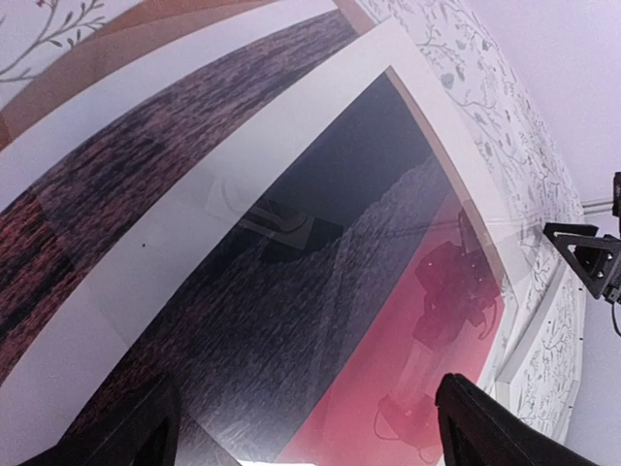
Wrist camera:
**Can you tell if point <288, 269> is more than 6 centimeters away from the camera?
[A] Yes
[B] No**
[A] Yes

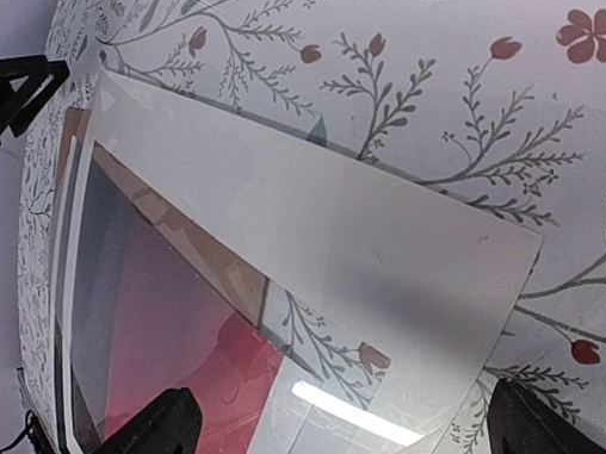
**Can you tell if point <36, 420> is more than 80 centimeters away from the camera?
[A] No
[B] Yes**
[A] No

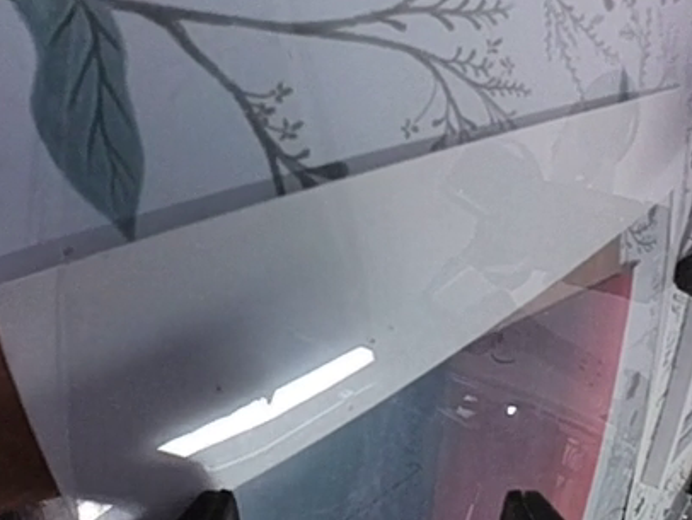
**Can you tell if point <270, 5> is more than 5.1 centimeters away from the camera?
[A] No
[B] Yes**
[B] Yes

